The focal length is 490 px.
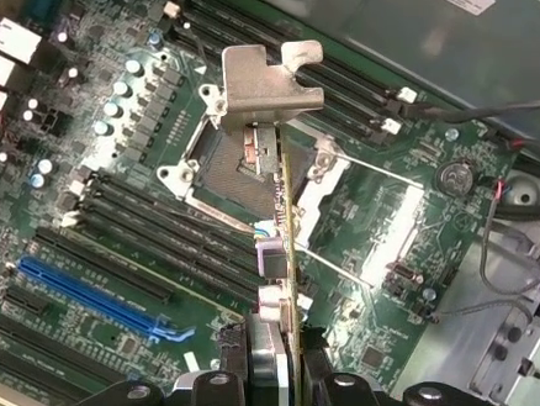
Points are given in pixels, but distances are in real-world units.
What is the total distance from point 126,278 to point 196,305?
0.151ft

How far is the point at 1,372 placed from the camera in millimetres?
292

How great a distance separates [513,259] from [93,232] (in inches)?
10.64

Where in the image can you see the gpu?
[273,283]

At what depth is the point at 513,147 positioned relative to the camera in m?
0.30

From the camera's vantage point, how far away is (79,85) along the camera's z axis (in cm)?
28.7

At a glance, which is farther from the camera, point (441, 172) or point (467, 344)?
point (467, 344)

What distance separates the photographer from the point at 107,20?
286mm

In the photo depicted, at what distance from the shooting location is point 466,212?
0.31m

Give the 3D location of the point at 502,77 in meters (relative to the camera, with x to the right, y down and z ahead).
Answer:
(0.113, -0.061, 0.241)

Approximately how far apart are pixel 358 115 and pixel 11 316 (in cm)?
24.7

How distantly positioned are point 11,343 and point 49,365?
0.03 m

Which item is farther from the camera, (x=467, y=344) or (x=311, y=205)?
(x=467, y=344)

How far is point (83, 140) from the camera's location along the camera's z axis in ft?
0.95

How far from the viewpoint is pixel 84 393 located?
29.6 cm

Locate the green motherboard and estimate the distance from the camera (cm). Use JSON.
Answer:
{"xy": [406, 209], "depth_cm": 25.8}

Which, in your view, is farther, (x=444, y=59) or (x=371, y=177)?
(x=371, y=177)

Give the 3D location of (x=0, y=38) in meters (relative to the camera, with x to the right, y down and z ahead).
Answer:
(-0.147, -0.089, 0.254)

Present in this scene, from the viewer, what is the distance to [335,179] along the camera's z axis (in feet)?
0.95
